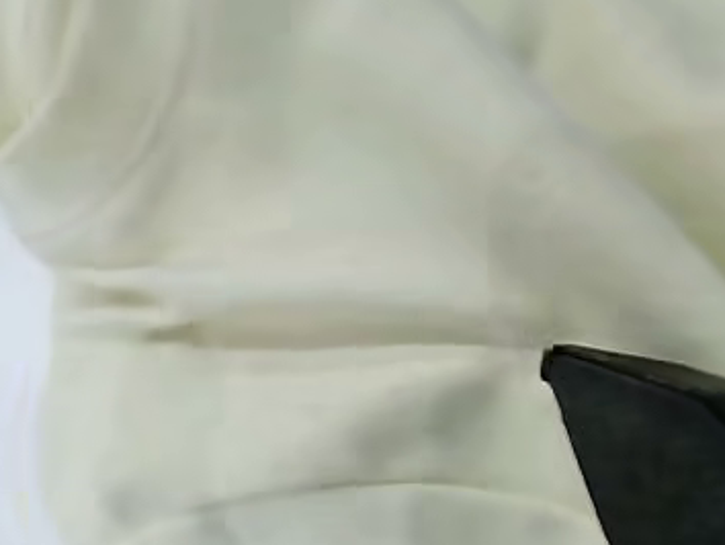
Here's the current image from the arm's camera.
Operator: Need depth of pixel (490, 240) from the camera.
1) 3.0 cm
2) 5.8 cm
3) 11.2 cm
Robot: 3
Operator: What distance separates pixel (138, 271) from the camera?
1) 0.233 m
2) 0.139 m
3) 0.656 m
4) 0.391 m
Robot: 2
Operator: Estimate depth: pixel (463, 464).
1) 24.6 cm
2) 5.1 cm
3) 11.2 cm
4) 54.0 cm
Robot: 3
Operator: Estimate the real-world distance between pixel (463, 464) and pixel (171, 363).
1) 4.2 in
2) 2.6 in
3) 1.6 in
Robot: 2
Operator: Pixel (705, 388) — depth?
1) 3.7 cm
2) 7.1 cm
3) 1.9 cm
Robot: 2
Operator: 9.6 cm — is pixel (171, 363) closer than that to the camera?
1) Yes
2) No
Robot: 2
